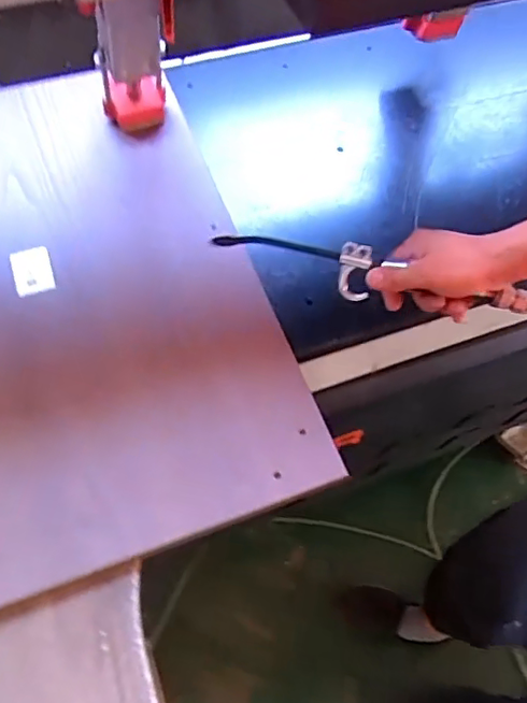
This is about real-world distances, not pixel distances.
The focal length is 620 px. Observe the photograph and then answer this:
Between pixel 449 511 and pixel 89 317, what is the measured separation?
1.12 m

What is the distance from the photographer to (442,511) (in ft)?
4.94

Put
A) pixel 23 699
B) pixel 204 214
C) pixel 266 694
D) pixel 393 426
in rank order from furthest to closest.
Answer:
pixel 266 694 > pixel 393 426 > pixel 204 214 > pixel 23 699

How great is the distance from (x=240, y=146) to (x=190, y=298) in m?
0.55

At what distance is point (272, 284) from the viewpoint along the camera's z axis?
0.74m

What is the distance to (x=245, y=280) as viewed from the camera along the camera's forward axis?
29.35 inches

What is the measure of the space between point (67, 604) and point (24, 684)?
0.217ft

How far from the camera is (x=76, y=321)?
0.70 meters

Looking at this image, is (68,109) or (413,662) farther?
(413,662)

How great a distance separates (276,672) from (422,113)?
109.2 centimetres

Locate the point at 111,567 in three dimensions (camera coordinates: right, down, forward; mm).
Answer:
(-134, 191, 564)

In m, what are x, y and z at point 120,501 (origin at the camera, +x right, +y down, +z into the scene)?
(-0.128, 0.136, 0.574)

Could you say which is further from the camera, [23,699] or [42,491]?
[42,491]

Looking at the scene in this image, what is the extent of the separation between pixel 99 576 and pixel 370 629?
93.8cm

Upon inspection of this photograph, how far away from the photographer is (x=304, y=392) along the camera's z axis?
662 millimetres

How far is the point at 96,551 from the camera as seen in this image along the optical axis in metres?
0.56

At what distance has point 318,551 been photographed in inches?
54.87

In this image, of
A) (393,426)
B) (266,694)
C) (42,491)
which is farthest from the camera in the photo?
(266,694)

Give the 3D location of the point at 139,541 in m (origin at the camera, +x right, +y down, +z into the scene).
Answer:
(-0.109, 0.167, 0.560)

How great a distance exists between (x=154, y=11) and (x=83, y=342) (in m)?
0.36

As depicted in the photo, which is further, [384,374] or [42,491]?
[384,374]

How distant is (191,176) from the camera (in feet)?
2.71

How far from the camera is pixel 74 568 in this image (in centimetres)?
55.6
